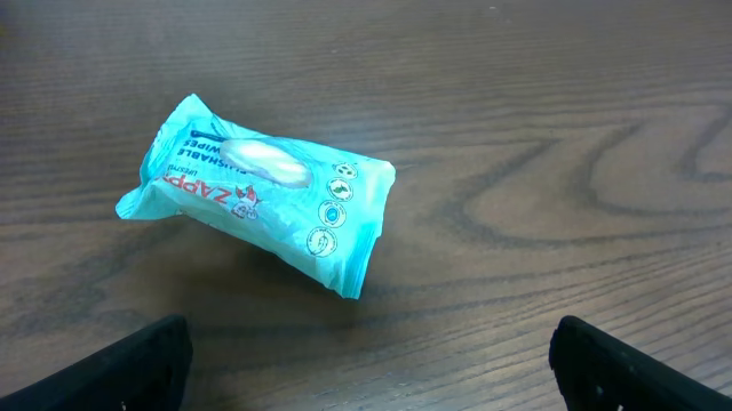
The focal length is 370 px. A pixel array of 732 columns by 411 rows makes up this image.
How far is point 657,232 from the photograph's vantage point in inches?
9.80

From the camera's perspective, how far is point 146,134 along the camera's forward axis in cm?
21.1

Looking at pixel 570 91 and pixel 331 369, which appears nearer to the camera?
pixel 331 369

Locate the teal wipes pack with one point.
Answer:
(257, 187)

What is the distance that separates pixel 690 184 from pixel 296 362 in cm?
30.1

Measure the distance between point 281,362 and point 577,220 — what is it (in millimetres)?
200

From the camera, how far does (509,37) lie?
0.295 metres

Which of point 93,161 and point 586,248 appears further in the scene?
point 586,248

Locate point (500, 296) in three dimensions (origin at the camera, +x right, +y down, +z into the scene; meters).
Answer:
(0.076, 0.052, 0.213)

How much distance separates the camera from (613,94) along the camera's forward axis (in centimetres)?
29.2

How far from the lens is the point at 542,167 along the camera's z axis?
25.2cm

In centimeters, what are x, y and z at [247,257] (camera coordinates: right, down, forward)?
(-6.4, 2.7, 19.6)

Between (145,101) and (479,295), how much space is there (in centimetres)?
22.6

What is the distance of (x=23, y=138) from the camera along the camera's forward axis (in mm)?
198

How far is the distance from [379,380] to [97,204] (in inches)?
6.75

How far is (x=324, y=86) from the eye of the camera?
0.246m

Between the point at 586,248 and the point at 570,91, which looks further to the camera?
the point at 570,91

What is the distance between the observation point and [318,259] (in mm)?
158
